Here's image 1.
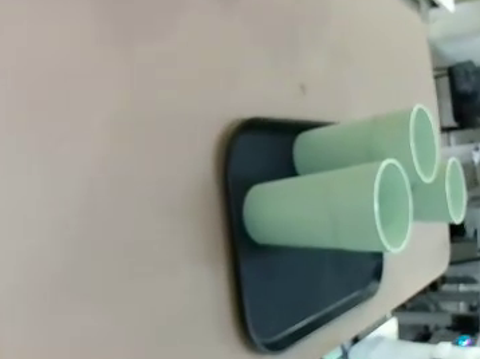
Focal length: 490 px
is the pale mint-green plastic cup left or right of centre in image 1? right
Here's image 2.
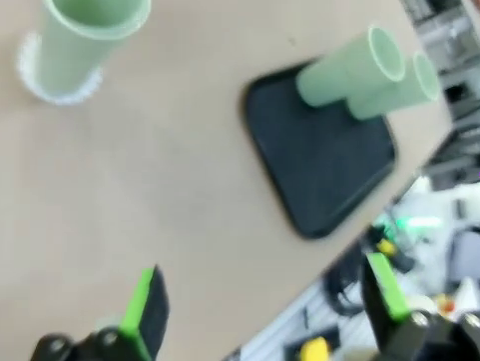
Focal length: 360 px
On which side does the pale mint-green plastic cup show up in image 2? right
